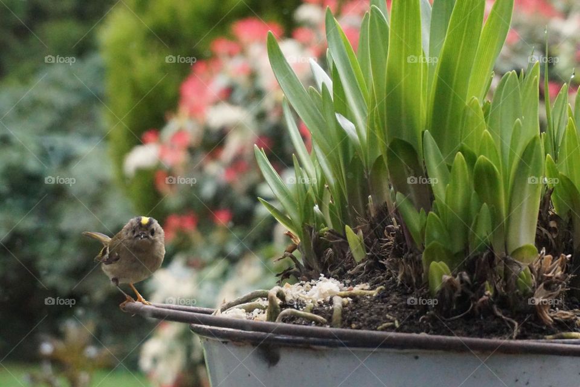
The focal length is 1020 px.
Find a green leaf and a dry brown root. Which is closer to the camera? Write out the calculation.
Green leaf: at (348, 74), depth ≈ 87.9 cm
Dry brown root: at (301, 315), depth ≈ 77.8 cm
Depths: 77.8 < 87.9
Answer: dry brown root
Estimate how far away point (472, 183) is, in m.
0.766
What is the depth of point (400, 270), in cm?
80.4
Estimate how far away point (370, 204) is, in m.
0.859
